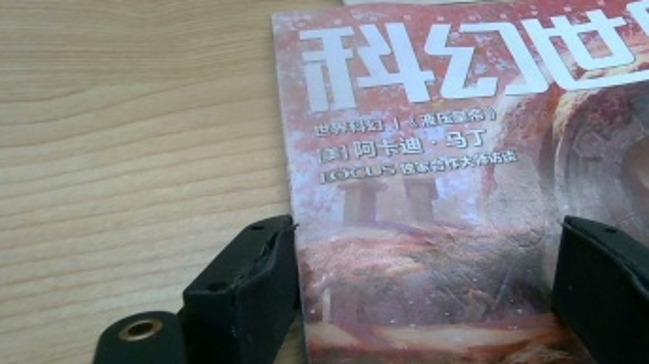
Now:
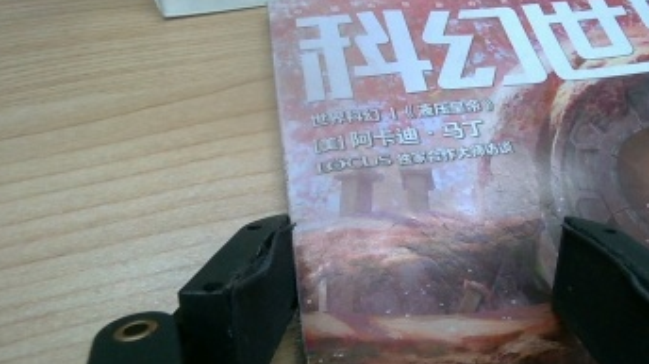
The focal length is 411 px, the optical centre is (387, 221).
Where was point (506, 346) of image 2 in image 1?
moved
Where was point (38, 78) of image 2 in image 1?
[249, 53]
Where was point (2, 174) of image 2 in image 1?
[233, 130]
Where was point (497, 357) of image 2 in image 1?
moved
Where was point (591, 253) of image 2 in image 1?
on the gripper
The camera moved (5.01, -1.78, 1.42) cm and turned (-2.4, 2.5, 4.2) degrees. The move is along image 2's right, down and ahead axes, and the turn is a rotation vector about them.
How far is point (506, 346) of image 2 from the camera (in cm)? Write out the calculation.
In image 1: it moved, so can't triangulate
Depth ≈ 8.8 cm
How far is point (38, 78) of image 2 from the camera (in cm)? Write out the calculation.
In image 1: (249, 53)
Lens distortion: small
Corrected for the turn = (249, 53) rotated by (2.4, -2.5, -4.2) degrees = (213, 41)
Disparity in x = 213 - 38 = 175 px
Pixels from centre = 213 - 387 = -174 px
Depth = (focal length × move right - pixels from centre × move ahead) / disparity = (411 × 5.01 - (-174) × 1.42) / 175 = (2059.11 - (-247.08)) / 175 = 2306.19 / 175 = 13.2 cm
